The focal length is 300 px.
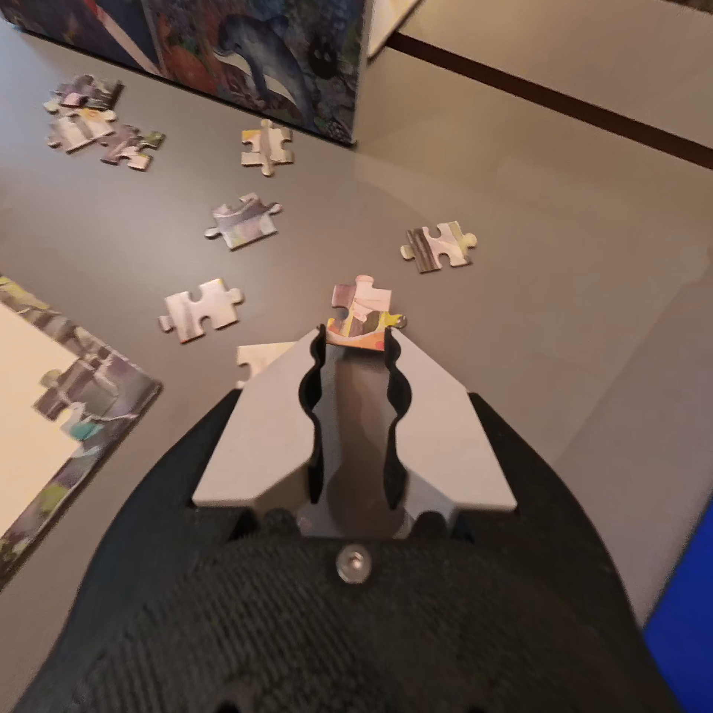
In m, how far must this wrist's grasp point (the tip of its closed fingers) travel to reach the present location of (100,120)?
0.245

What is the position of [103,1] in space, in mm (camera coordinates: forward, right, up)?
(200, -169, 237)

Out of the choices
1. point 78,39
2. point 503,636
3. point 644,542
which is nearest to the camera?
point 503,636

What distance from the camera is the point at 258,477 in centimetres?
6.7

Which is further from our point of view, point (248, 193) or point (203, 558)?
point (248, 193)

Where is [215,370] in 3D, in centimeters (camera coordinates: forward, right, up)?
(16.3, -7.7, -0.8)

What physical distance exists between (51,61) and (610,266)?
1.410 ft

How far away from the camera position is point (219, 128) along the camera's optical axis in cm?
21.3

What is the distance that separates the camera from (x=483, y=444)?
0.248 feet

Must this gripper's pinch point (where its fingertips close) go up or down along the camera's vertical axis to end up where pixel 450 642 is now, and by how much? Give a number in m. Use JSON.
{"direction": "down", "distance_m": 0.054}

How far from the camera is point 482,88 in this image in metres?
0.229

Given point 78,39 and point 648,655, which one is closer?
point 648,655

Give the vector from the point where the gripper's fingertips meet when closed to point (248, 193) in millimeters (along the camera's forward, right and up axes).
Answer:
(45, -72, 93)

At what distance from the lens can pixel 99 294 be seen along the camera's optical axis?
0.175 meters

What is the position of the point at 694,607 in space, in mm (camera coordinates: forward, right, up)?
(121, 137, -102)

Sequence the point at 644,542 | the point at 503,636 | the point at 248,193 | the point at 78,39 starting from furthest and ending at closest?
the point at 78,39, the point at 248,193, the point at 644,542, the point at 503,636

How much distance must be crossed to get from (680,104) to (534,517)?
348 millimetres

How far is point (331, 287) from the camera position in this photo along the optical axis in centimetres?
17.9

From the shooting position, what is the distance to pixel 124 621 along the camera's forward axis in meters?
0.045

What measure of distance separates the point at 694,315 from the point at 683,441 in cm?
7.8

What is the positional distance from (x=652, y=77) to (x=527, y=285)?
224 millimetres

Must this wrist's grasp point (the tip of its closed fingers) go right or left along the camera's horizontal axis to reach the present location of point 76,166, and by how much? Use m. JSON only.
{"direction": "left", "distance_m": 0.189}

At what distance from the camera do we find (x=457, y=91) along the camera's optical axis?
0.228 meters

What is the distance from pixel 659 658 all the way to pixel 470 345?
0.487 feet

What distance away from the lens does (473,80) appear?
0.232 meters

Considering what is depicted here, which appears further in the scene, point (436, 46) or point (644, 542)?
point (436, 46)

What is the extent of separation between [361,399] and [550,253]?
5.91 inches
